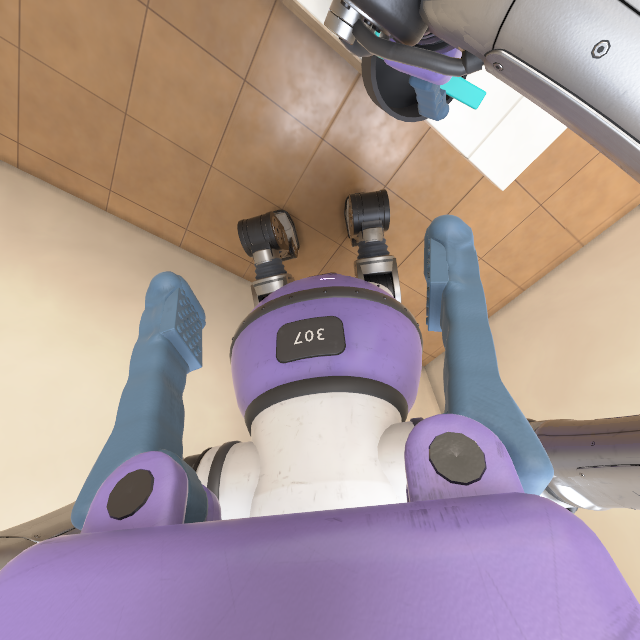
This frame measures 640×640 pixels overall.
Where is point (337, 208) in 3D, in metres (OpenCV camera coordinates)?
(0.073, -0.463, 1.254)

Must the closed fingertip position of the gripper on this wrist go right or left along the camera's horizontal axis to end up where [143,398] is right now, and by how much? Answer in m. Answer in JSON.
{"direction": "left", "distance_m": 0.042}

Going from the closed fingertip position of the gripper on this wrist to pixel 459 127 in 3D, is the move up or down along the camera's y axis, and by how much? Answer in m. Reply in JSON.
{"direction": "up", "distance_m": 0.257}

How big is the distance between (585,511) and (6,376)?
1.747 m

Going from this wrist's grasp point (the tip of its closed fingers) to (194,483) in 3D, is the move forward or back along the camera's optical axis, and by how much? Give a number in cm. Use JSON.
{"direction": "back", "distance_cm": 6.3}

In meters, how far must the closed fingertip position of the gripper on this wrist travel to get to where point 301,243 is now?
1.264

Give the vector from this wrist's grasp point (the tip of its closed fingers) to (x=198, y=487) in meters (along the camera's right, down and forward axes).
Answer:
(-0.022, 0.061, -0.062)

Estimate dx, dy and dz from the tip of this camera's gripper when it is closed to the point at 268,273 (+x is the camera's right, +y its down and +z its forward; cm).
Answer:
(-15.4, -12.4, 80.9)

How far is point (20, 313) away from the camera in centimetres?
81.1

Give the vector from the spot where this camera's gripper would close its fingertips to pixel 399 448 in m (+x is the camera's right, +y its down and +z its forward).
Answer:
(0.109, 0.187, 0.257)

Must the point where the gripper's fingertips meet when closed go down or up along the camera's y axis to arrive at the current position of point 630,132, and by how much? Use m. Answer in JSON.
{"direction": "up", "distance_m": 0.040}

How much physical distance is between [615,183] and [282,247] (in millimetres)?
1362

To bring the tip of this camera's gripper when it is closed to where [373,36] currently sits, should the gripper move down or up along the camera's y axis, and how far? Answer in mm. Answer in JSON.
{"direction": "up", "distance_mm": 99}

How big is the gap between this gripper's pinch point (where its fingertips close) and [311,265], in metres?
1.318

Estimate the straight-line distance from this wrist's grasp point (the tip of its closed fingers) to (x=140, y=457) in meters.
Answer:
0.091

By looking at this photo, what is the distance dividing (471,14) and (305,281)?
0.534 metres

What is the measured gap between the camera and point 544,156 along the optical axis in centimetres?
114.3

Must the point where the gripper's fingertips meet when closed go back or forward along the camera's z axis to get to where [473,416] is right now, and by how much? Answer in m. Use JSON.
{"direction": "back", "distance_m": 0.072}

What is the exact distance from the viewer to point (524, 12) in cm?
9.3

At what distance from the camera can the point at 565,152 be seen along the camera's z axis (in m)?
1.135
